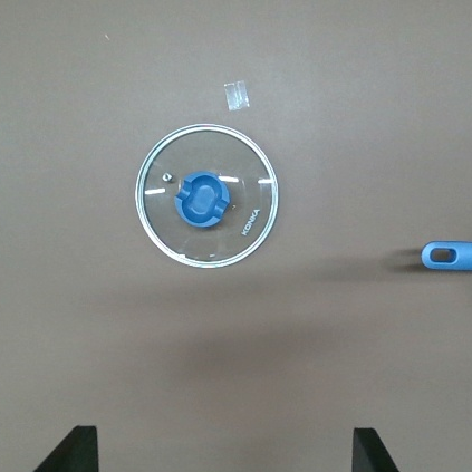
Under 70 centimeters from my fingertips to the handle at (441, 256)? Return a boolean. true
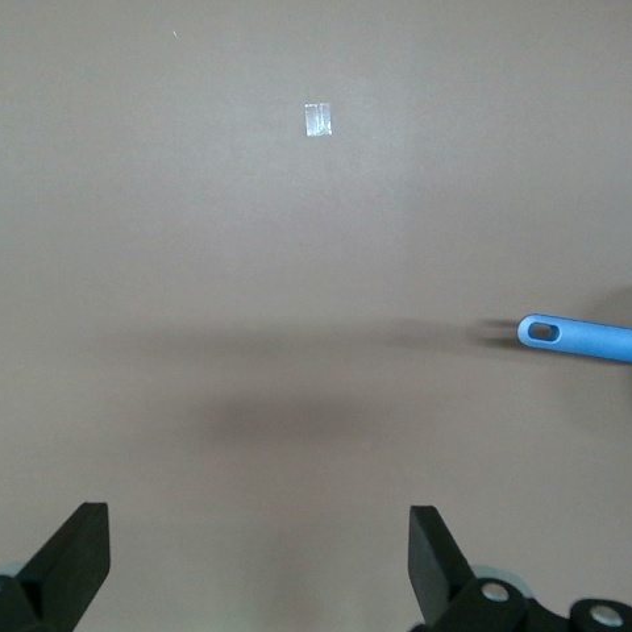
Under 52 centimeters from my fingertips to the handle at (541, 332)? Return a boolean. true
